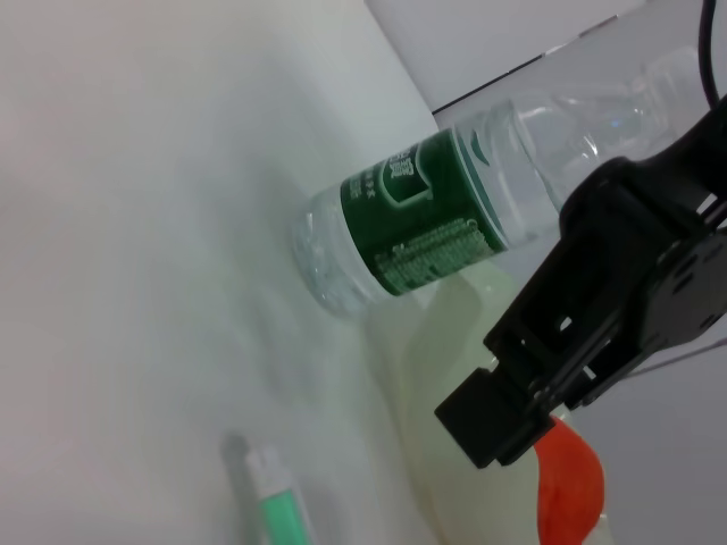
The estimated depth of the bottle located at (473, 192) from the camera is 27.1 cm.
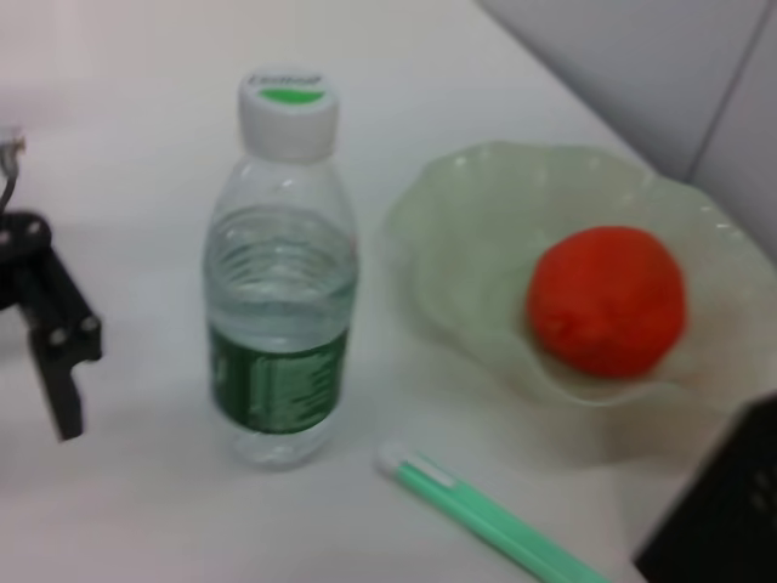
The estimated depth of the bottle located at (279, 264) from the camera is 26.2 cm.
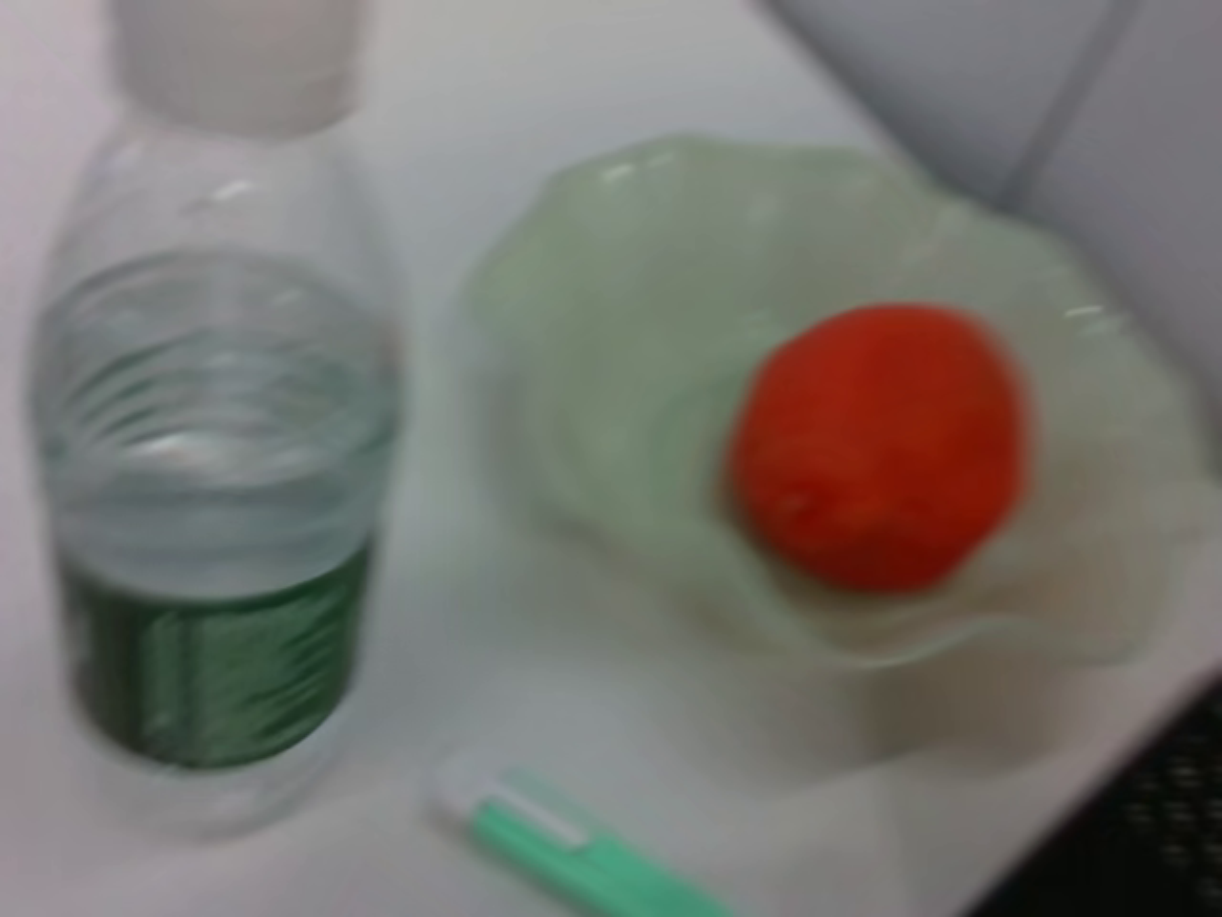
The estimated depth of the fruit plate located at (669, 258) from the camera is 39.7 cm.
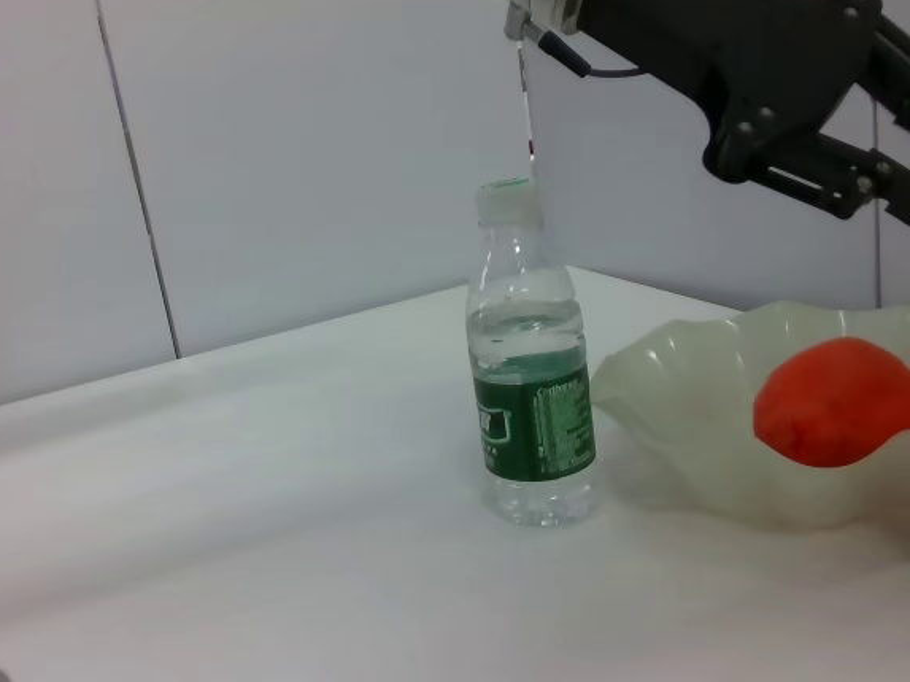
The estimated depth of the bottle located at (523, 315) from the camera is 47.4 cm.
